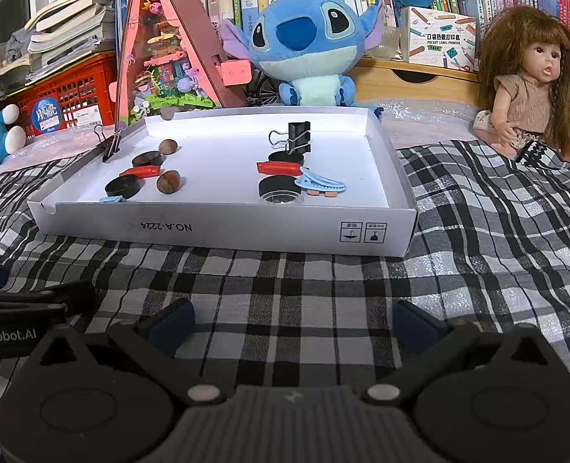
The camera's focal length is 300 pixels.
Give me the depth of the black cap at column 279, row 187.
~9.5 inches
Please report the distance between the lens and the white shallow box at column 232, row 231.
~7.2 inches
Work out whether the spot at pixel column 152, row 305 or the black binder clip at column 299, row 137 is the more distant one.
The black binder clip at column 299, row 137
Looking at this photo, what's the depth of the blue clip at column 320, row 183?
~9.3 inches
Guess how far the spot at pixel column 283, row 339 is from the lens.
~5.5 inches
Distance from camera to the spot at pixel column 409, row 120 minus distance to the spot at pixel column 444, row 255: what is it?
~8.8 inches
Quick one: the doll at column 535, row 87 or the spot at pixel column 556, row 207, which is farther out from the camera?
The doll at column 535, row 87
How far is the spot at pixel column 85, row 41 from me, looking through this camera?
~14.2 inches
